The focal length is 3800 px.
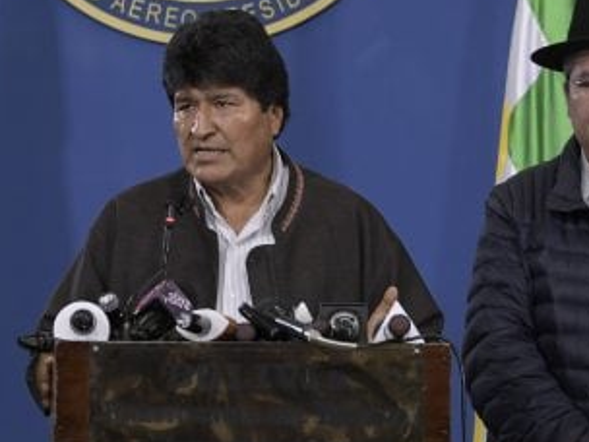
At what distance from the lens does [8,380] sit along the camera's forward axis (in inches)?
341

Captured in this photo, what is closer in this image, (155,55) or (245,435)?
(245,435)

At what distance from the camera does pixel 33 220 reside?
8720mm

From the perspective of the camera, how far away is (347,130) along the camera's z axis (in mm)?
8751

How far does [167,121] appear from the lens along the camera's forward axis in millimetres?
8751

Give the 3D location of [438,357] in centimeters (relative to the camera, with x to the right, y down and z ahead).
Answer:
(17, 16, 442)

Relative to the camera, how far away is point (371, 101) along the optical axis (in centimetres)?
874

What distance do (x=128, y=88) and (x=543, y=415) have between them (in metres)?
3.25

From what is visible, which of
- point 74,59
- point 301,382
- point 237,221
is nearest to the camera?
point 301,382

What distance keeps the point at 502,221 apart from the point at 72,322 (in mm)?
1618

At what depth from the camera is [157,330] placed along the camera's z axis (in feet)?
15.1

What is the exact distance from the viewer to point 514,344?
5.78m

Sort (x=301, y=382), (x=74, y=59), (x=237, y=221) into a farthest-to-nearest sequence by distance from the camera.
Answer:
1. (x=74, y=59)
2. (x=237, y=221)
3. (x=301, y=382)

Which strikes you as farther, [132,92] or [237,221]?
[132,92]

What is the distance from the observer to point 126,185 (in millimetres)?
8683

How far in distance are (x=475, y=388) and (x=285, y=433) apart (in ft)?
4.92

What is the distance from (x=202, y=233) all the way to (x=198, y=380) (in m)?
1.50

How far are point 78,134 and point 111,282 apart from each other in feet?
9.46

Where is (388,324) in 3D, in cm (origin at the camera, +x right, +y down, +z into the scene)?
(12, 13, 468)

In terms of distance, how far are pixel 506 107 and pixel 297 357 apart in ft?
12.5

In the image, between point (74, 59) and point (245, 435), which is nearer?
point (245, 435)

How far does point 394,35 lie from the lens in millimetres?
8747

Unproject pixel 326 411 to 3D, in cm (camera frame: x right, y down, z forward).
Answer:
(4, 22, 437)
